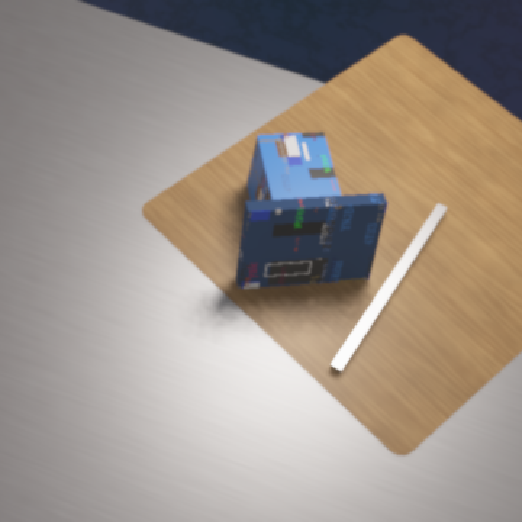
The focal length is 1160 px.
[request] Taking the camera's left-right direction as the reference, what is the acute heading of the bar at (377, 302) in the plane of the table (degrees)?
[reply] 59
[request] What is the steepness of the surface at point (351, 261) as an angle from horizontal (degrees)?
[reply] 78
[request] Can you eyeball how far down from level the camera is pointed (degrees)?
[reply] 54
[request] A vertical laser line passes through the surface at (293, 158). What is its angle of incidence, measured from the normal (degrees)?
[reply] 0
